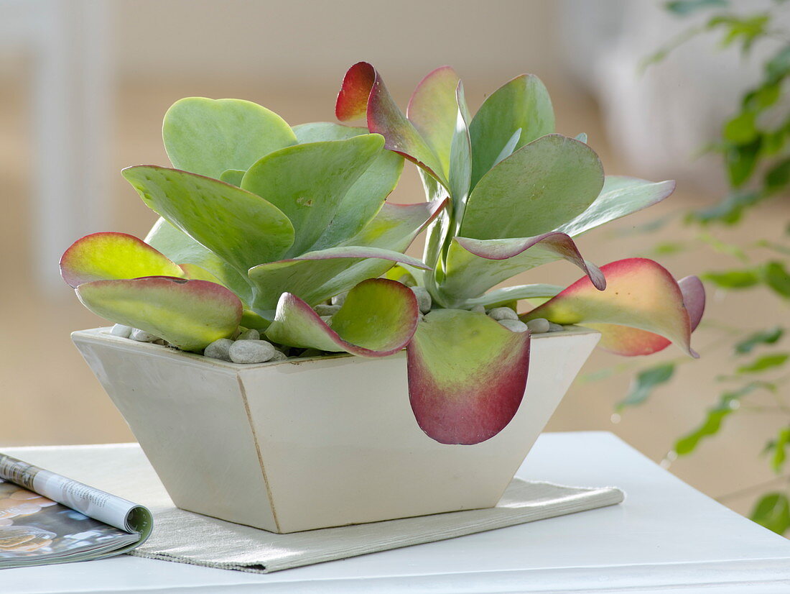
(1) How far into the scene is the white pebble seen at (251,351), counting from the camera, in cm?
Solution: 77.9
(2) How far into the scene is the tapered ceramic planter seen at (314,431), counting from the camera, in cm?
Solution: 80.0
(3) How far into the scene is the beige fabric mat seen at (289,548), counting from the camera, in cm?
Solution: 79.0
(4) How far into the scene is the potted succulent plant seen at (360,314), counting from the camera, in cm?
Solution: 79.8
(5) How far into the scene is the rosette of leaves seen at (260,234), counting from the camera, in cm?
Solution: 78.3
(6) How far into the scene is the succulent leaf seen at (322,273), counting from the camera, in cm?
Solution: 79.7
